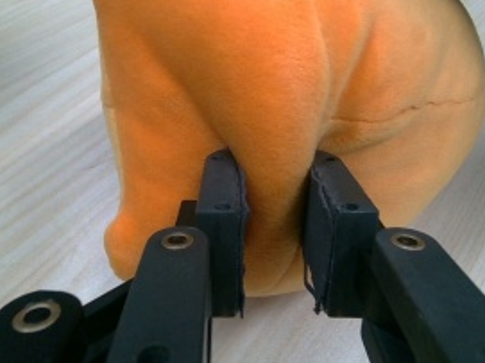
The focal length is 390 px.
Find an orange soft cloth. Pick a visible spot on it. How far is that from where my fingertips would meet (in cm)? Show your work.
Where the fingertips would meet: pixel (271, 188), depth ≈ 11.4 cm
Orange soft cloth: pixel (283, 52), depth ≈ 8.0 cm
Forward = object depth − fingertip depth = 8.0 − 11.4 = -3.4 cm
Right of the fingertips ≈ 0.0 cm
Down from the fingertips ≈ -3.0 cm
Straight-line distance = √(forward² + right² + down²) = √((-3.4)² + 0.0² + (-3.0)²) = 4.5 cm
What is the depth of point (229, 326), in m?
0.14
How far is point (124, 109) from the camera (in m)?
0.10
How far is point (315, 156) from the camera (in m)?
0.10
